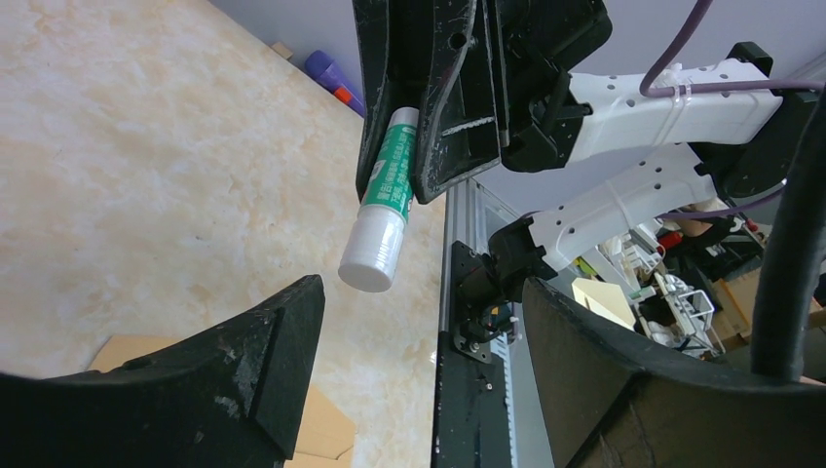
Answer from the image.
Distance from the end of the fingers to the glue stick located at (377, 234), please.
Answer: 0.024 m.
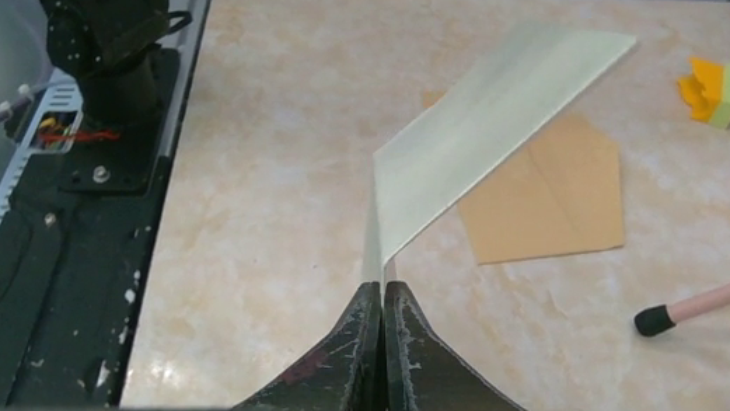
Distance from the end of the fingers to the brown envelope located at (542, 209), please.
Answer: 0.401 m.
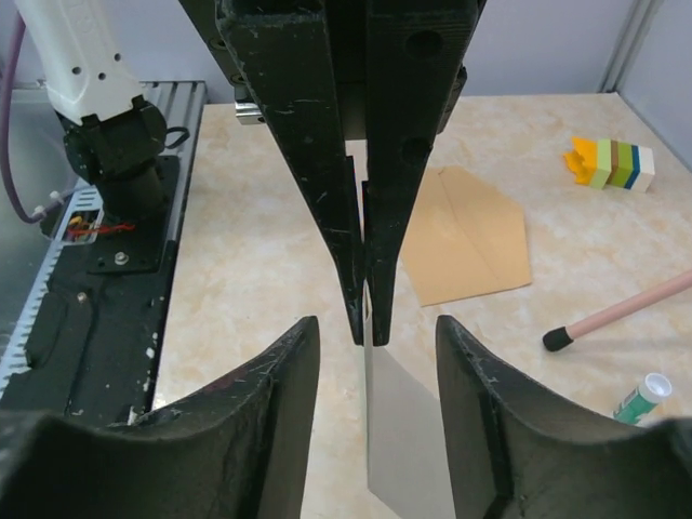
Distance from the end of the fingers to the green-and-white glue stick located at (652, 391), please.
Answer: 0.294 m.
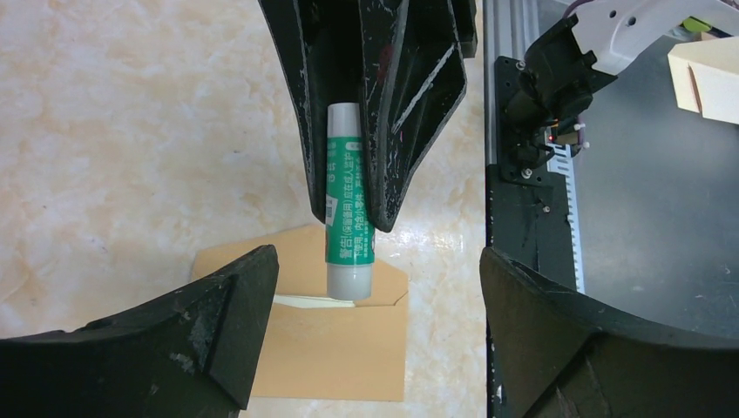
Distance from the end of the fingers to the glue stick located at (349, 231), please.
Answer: 0.021 m.
